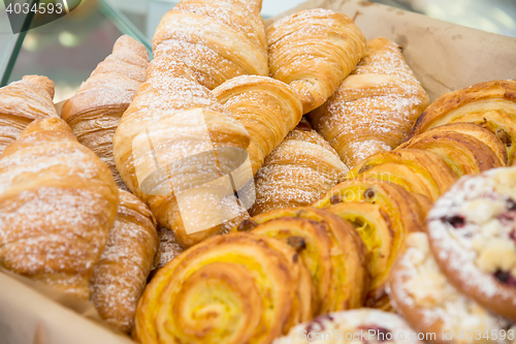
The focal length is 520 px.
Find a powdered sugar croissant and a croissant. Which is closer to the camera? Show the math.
Powdered sugar croissant: at (107, 99), depth ≈ 44.0 cm
Croissant: at (183, 155), depth ≈ 36.0 cm
Comparison: 36.0 < 44.0
Closer: croissant
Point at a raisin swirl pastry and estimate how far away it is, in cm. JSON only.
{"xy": [226, 292], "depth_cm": 28.3}
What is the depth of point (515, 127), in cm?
37.6
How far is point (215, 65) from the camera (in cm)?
46.4
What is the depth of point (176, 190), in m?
0.361
